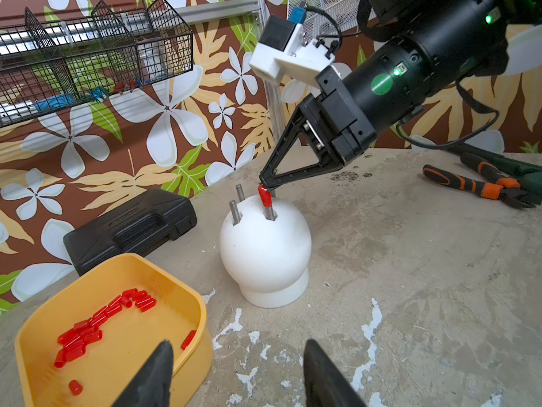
Prompt: Estimate the white dome's real width, not how big it looks in the image. (in mm)
Response: 109 mm

Prompt: Between the protruding screw at (270, 213) and the white dome at (265, 247), what's the distance? (in mm)
Response: 36 mm

Prompt: How far is the protruding screw from where the picture was taken? (in mm)
Response: 275 mm

